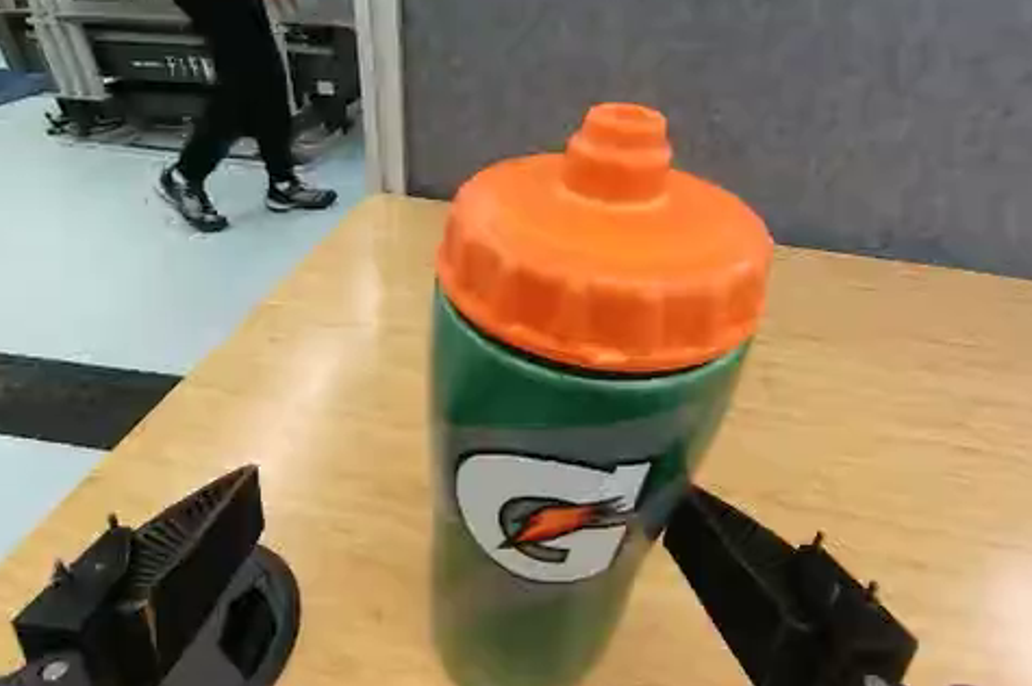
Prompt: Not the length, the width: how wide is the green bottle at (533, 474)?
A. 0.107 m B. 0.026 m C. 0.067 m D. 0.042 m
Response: C. 0.067 m

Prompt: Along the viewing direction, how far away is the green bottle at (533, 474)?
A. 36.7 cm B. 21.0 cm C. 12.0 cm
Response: C. 12.0 cm

